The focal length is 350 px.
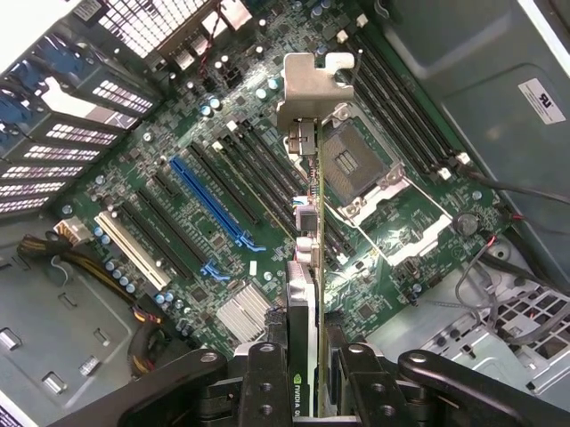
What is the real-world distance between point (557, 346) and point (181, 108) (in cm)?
36.4

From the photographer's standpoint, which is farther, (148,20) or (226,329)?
(226,329)

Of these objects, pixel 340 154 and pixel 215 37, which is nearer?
pixel 215 37

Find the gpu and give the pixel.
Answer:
[303,294]

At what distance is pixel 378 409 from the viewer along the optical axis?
78 millimetres

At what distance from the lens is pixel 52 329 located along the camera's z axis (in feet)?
0.785

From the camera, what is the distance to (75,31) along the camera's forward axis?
187 millimetres

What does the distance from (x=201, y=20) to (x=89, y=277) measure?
23.5 cm

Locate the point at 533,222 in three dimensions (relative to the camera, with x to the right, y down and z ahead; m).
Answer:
(0.218, 0.004, 0.303)

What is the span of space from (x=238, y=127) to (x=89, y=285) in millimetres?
186

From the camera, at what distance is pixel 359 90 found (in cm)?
30.4

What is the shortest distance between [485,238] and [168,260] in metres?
0.294

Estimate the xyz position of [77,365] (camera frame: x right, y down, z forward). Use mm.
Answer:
(-141, 101, 237)

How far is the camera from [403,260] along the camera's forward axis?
276 millimetres

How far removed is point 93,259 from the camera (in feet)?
1.033

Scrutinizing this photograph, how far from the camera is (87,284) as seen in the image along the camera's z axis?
30.0 cm

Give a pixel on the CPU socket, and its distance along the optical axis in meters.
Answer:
(356, 170), 0.312 meters

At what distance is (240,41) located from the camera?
0.968ft

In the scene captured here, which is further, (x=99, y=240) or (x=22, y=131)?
(x=99, y=240)
